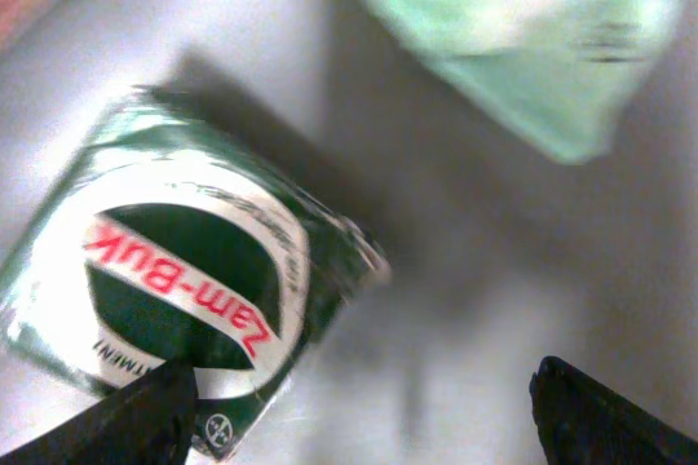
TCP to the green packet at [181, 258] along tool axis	0.5 cm
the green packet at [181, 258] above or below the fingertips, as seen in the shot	above
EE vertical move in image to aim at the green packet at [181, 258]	up
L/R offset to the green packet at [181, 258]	3.6 cm to the left
